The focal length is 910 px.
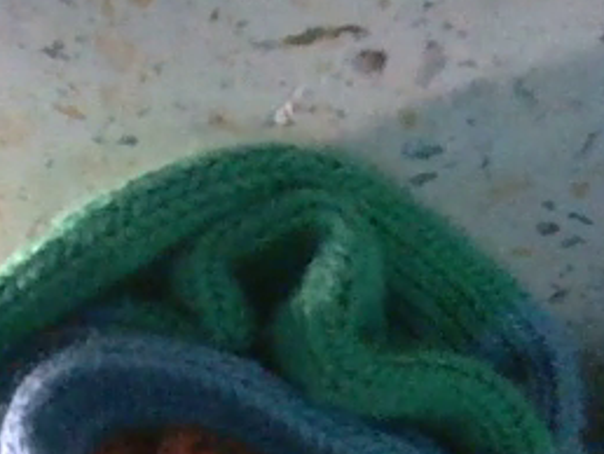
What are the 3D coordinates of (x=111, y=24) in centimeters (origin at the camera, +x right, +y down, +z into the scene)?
(-1.3, -1.4, 6.3)

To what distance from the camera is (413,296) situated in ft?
0.25

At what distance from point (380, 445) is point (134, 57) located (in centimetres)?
3.5

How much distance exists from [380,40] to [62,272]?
29 mm

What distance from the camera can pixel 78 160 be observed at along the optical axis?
7.0cm

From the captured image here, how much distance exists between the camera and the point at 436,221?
0.08 meters

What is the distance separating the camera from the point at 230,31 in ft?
0.21

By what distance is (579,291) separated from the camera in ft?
0.27

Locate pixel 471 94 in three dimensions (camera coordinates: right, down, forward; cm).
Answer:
(1.2, -0.9, 6.9)

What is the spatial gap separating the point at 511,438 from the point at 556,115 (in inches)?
1.02

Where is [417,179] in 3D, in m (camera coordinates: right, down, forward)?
(0.009, -0.004, 0.074)

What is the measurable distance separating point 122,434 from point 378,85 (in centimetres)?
3.2

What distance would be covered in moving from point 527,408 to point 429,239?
0.63 inches

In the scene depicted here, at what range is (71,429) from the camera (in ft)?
0.22

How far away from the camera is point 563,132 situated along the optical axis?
0.07 meters

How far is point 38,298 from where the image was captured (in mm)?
70

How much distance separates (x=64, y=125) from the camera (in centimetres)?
6.8
